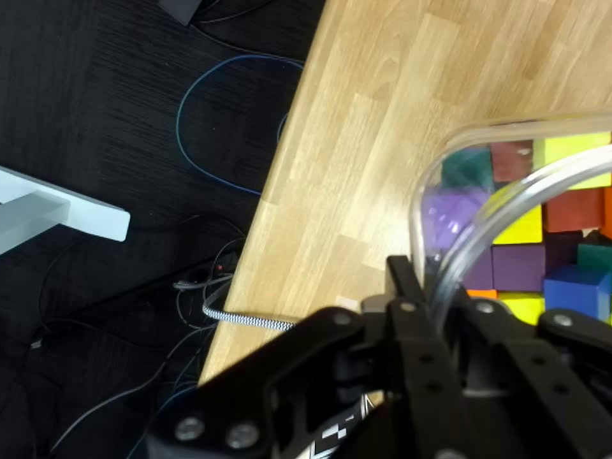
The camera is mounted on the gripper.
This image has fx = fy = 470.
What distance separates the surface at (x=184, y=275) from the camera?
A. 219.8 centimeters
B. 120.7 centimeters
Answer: B
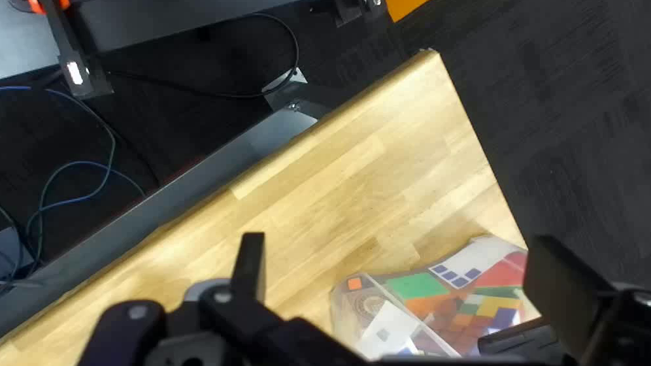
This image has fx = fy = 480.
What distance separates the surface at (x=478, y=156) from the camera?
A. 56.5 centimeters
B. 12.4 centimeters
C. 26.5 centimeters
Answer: A
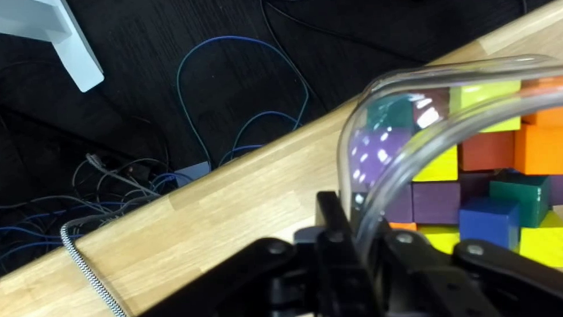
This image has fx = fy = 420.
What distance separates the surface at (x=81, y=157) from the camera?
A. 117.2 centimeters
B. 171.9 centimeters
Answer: A
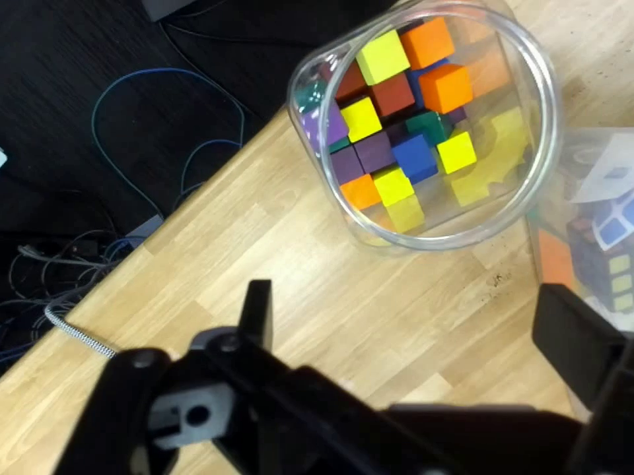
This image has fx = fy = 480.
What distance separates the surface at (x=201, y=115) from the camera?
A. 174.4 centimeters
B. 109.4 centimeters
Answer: B
